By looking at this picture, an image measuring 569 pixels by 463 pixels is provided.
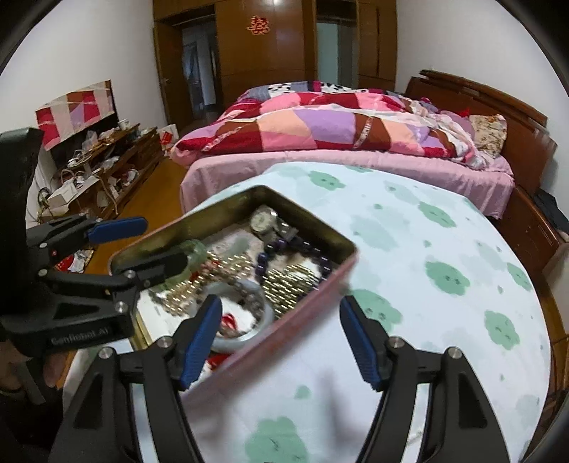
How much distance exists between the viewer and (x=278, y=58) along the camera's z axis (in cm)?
224.2

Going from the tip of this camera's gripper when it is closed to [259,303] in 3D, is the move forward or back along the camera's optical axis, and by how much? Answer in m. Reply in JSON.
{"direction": "forward", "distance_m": 0.054}

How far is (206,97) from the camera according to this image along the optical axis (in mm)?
3866

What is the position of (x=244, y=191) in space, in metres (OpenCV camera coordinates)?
(-0.039, -0.061, 0.249)

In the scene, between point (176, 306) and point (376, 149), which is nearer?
point (176, 306)

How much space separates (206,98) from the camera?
3.89 m

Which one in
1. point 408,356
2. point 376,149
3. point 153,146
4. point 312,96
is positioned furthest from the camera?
point 153,146

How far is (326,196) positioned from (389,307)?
0.18 metres

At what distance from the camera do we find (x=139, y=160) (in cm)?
162.8

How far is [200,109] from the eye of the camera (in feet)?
11.84

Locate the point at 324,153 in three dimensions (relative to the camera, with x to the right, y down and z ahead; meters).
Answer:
(0.184, -0.349, 0.788)

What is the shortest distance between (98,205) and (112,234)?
1585mm

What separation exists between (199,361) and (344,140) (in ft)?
2.96

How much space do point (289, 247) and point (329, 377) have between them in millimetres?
143

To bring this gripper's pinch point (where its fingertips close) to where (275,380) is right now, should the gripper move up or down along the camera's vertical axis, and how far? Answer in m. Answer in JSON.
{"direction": "down", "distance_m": 0.072}

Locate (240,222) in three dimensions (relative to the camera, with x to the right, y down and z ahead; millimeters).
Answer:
(-48, -26, 275)

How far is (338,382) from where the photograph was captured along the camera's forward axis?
144mm

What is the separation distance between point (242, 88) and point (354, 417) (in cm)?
345.0

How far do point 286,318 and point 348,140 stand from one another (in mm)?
849

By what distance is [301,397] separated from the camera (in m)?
0.14

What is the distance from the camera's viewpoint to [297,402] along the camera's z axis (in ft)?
0.44

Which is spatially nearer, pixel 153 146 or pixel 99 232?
pixel 99 232

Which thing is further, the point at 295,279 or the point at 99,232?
the point at 295,279

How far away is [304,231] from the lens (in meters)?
0.24

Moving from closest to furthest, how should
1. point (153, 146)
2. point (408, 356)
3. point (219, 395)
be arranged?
point (408, 356) → point (219, 395) → point (153, 146)

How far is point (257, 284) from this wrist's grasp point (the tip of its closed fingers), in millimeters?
66

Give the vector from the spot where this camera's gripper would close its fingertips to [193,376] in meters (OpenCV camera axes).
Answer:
(-0.034, 0.015, -0.060)
